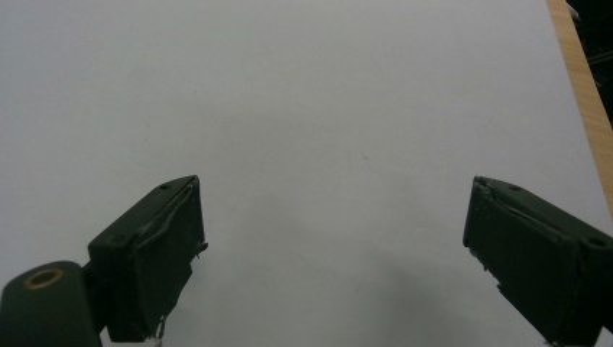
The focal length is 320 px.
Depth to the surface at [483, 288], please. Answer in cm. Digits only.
12.5

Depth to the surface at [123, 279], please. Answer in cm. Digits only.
6.1

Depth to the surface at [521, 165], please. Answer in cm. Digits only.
16.0

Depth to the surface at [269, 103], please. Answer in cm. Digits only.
16.3

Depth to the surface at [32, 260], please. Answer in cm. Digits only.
11.2

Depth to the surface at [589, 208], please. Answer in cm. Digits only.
15.1

